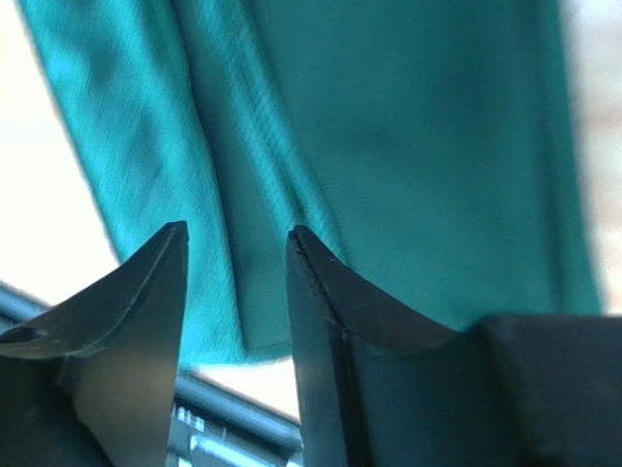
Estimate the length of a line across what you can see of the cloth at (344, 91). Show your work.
Physical size ≈ 15.9 cm
Edges: (68, 127), (562, 63)
Size in pixels = √((562 - 68)² + (127 - 63)²) = 498 px
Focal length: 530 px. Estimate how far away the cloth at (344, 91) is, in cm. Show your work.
Depth = focal length × physical size / size in pixels = 530 × 15.9 / 498 = 16.9 cm
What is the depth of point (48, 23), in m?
0.178
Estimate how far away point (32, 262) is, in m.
0.292
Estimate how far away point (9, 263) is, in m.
0.303
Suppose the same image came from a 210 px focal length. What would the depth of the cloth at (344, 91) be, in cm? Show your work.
Depth = focal length × physical size / size in pixels = 210 × 15.9 / 498 = 6.7 cm
